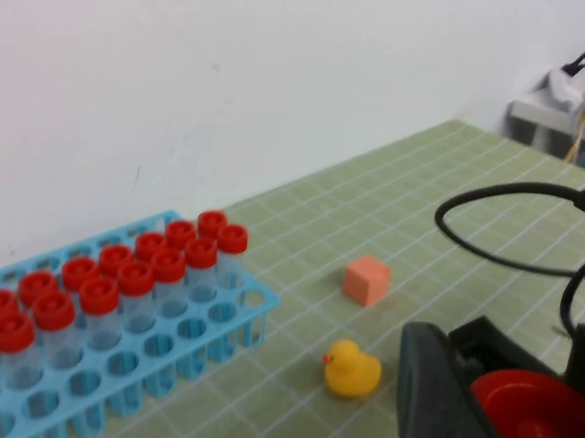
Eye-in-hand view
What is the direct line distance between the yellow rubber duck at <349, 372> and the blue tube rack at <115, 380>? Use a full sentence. A straight line from the yellow rubber duck at <349, 372> to the blue tube rack at <115, 380> would be 195 mm long.
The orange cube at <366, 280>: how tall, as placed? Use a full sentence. The orange cube at <366, 280> stands 36 mm high.
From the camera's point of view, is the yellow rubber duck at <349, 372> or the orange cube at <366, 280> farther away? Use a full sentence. Of the orange cube at <366, 280> and the yellow rubber duck at <349, 372>, the more distant from the viewpoint is the orange cube.
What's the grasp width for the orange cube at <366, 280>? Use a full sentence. The breadth of the orange cube at <366, 280> is about 51 mm.
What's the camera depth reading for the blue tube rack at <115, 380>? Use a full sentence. The blue tube rack at <115, 380> sits 439 mm from the camera.
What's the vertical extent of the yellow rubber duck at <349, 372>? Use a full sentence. The yellow rubber duck at <349, 372> rises 41 mm from the table.
